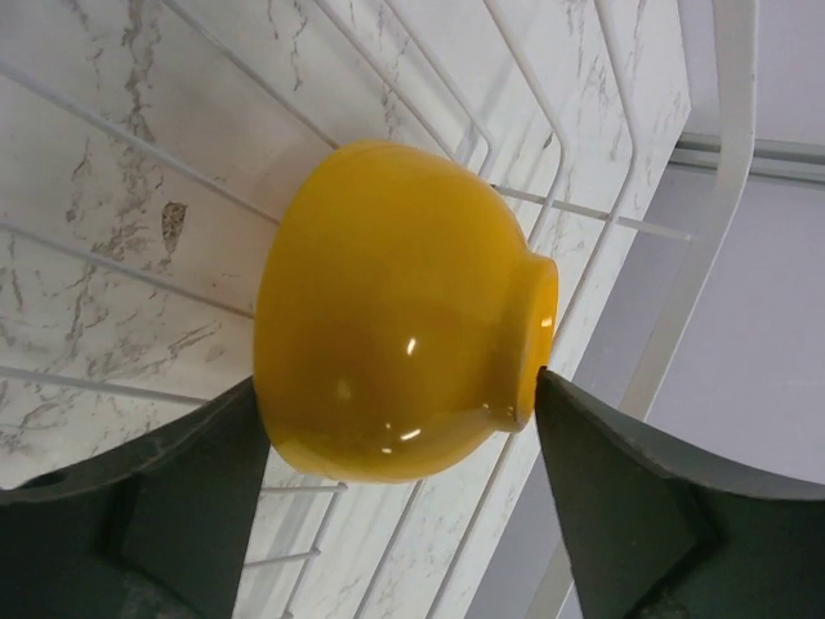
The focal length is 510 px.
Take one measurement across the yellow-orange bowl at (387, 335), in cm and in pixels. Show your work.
True size ≈ 8.8 cm
Edge pixels: (369, 482), (441, 158)
Size in the image = √((441 - 369)² + (482 - 158)²) = 332 px
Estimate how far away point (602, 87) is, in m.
0.332
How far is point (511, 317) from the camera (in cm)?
12.2
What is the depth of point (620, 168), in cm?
40.0
